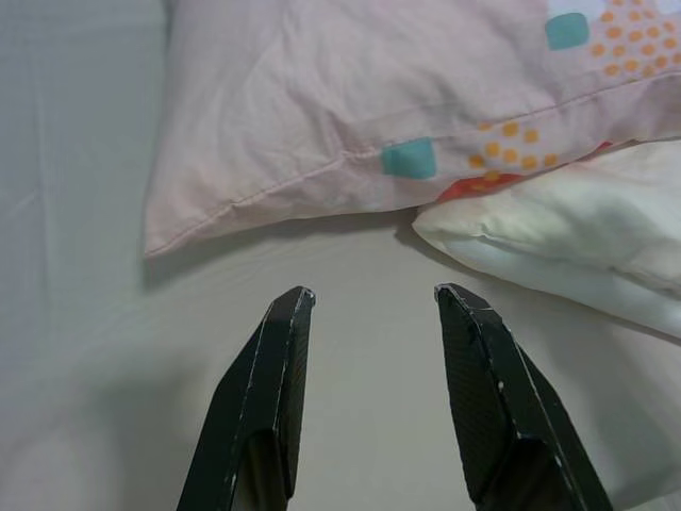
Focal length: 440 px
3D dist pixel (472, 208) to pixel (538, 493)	26.4 centimetres.
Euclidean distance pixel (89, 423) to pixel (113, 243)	15.5 centimetres.
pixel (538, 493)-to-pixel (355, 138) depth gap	20.3 centimetres.
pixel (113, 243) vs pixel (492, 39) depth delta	12.4 centimetres.
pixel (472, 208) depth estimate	31.3 centimetres.
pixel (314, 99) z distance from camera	25.8 centimetres.
